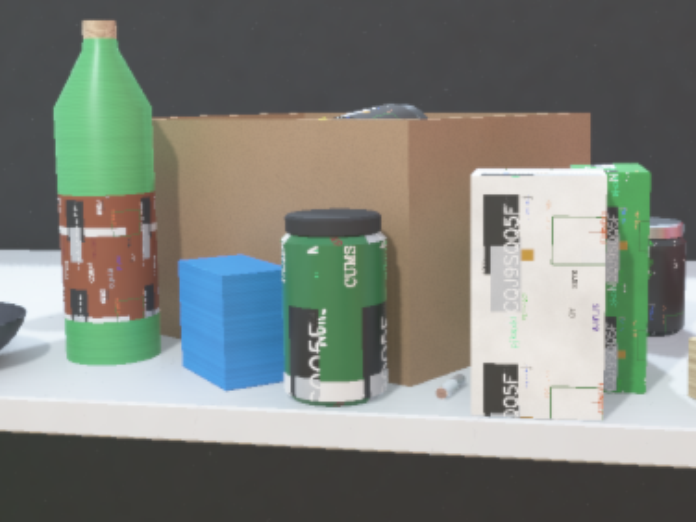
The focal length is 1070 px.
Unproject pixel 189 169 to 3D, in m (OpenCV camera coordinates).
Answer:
(-0.154, -0.089, 1.035)

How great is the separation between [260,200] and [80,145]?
16.6 cm

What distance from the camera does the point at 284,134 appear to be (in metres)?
0.945

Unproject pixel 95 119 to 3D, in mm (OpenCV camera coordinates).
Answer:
(-223, -125, 941)

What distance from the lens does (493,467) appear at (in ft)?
5.331

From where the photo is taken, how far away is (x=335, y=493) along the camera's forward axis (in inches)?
66.35

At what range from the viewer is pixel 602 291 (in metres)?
0.769

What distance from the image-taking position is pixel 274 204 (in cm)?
96.4

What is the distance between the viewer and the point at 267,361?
2.944 ft

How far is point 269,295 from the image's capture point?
89.0cm

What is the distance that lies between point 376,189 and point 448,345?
151 millimetres

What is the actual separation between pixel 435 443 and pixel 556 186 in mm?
213

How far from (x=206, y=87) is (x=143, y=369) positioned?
76.1 centimetres

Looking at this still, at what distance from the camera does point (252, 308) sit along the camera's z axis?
884mm

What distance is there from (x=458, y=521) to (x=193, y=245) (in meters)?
0.801

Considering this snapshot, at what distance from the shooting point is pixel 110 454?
1759 millimetres

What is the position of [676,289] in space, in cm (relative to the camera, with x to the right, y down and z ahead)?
(32.3, 2.8, 104.4)
